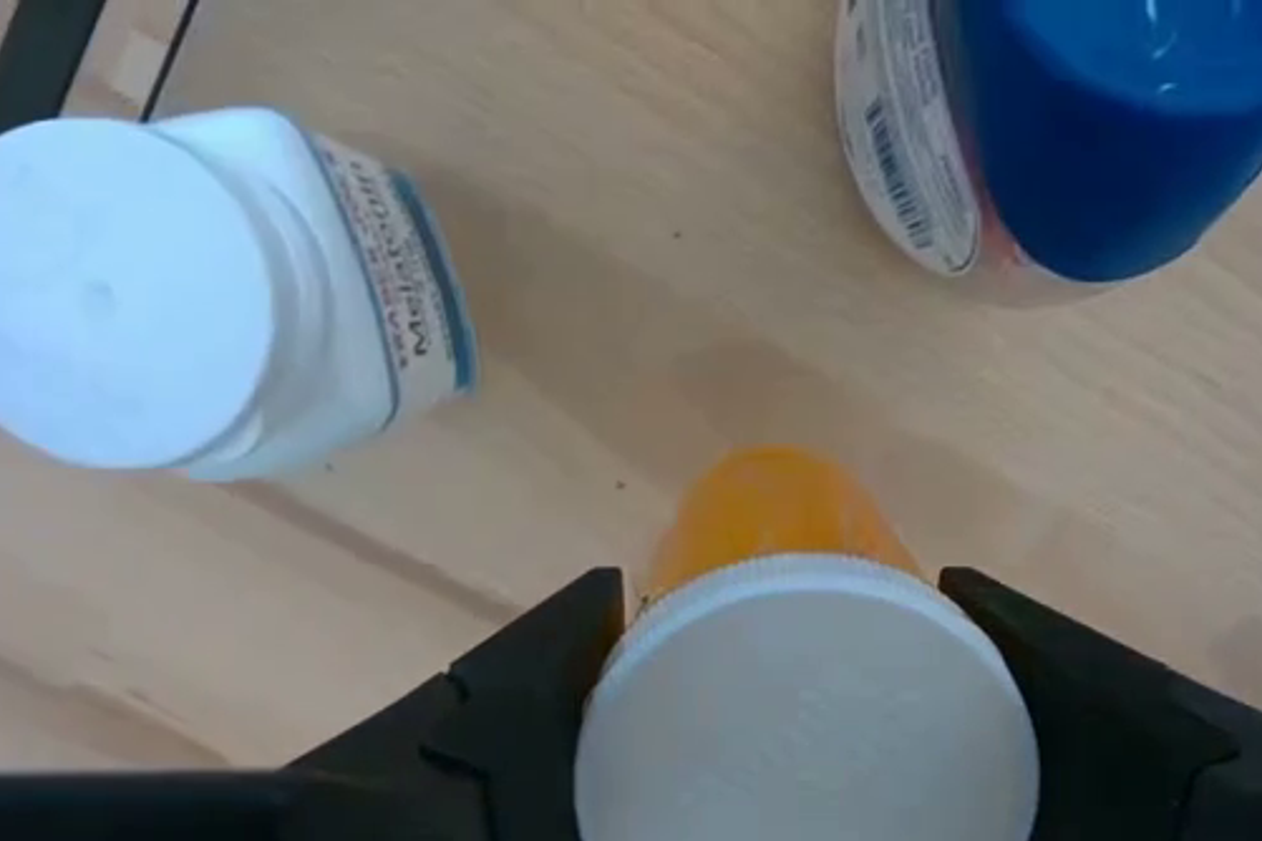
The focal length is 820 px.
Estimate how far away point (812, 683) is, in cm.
7.3
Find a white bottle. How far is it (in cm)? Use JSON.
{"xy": [195, 310], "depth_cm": 9.5}
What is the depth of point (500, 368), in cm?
17.7
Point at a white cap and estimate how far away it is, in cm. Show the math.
Position in the image: (809, 746)
Opposite edges: (583, 730), (1031, 730)
Apparent span = 1031 - 583 = 448 px
Actual span ≈ 4.1 cm
Depth = focal length * actual span / apparent span = 820 * 4.1 / 448 = 7.5 cm
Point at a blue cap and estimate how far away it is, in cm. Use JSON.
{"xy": [1129, 99], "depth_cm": 8.9}
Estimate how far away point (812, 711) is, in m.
0.073
